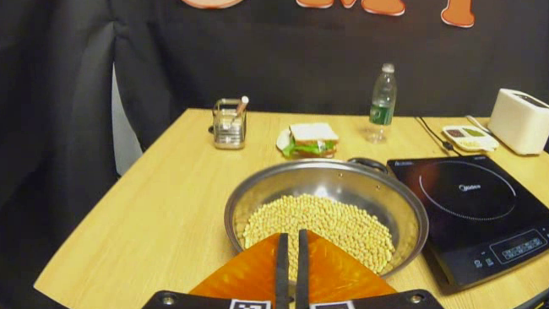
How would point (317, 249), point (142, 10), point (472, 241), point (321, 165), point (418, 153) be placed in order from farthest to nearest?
point (142, 10) → point (418, 153) → point (321, 165) → point (472, 241) → point (317, 249)

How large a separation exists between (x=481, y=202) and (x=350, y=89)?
2.020 feet

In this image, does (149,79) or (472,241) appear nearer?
(472,241)

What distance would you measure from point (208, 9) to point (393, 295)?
0.901 m

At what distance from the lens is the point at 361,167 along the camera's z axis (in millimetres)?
423

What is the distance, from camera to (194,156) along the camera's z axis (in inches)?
23.49

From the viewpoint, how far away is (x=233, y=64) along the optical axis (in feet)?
2.734

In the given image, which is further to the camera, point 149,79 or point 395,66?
point 149,79

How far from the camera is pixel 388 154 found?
2.009 ft

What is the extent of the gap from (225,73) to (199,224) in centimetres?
62.7

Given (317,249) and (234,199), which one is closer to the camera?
(317,249)

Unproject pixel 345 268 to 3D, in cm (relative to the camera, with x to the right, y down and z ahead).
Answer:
(3.2, 6.3, 11.4)

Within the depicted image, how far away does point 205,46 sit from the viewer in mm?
804

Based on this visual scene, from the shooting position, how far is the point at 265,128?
74.3cm

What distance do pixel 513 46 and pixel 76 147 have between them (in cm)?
166.5

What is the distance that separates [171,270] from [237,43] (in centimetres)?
74.8

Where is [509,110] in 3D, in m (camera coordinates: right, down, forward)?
(0.678, -0.101, 0.552)

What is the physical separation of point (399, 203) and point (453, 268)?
0.479 feet

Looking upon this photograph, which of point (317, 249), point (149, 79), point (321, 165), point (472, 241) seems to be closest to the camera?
point (317, 249)

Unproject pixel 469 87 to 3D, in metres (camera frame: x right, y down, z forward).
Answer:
(0.740, -0.251, 0.801)

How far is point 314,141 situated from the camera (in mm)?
604

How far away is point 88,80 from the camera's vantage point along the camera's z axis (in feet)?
2.269

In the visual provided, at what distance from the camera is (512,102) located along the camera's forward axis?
0.536m
